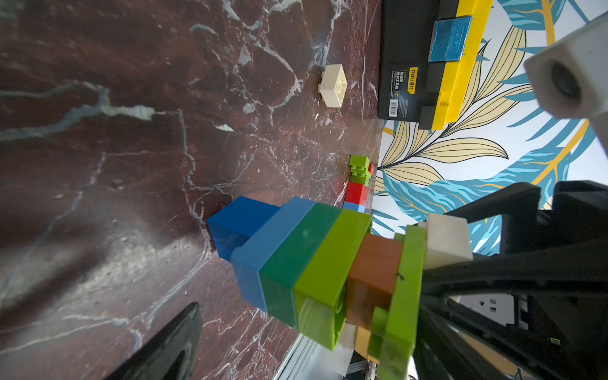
How far back from the lens is the cream brick at (447,241)? Round it.
Answer: 12 cm.
I need the actual distance from the point at (244,239) to the point at (506,251), not the on-screen one. Round it.
Answer: 17 cm.
Give me the depth of the point at (271,66). Round it.
Answer: 18 cm.
Tell me by how much the point at (364,195) is farther from the camera than the point at (244,239). Round it.
Answer: 32 cm.
